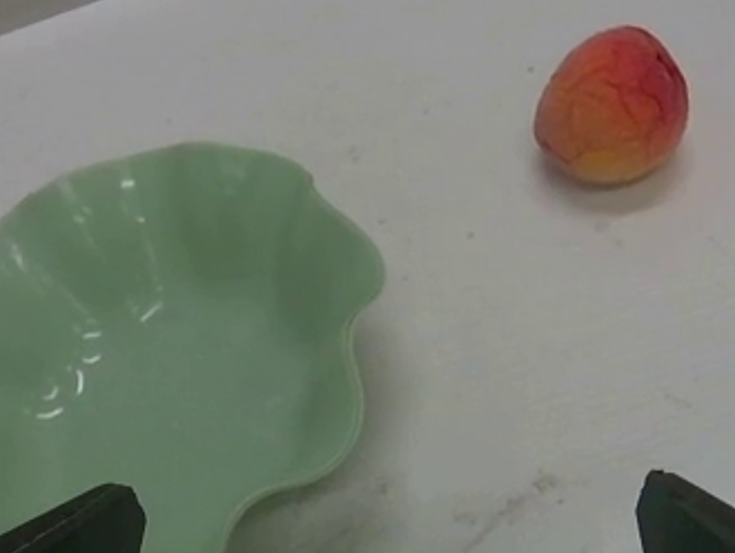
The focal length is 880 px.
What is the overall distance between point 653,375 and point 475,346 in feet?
0.252

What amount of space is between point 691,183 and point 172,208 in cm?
23.9

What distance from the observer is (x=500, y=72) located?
489mm

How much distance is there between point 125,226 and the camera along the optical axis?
1.379 feet

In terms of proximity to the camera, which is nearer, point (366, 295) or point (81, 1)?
point (366, 295)

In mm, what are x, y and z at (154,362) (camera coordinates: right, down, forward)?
(-99, 40, 412)

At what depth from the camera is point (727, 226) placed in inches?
15.07

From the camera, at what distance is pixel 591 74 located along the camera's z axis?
380 millimetres

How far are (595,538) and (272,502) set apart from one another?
0.132 metres

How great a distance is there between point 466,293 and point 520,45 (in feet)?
0.564

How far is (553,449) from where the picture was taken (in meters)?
0.338

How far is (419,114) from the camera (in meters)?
0.486

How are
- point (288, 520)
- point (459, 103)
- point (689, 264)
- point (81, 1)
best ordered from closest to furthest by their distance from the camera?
point (288, 520)
point (689, 264)
point (459, 103)
point (81, 1)

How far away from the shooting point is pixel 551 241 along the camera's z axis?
15.91 inches

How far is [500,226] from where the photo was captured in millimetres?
419

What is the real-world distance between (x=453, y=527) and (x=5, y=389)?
215 mm

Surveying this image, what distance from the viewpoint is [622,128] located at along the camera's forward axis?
1.236ft

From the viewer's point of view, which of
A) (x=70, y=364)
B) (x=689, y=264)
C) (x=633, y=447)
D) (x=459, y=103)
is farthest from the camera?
(x=459, y=103)

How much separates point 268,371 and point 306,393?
27mm

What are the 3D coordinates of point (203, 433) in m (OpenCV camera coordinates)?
(-0.071, 0.069, 0.383)

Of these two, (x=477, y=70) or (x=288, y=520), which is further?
(x=477, y=70)

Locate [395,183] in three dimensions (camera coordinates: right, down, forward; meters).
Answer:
(0.015, -0.046, 0.457)

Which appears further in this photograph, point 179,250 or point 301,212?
point 179,250
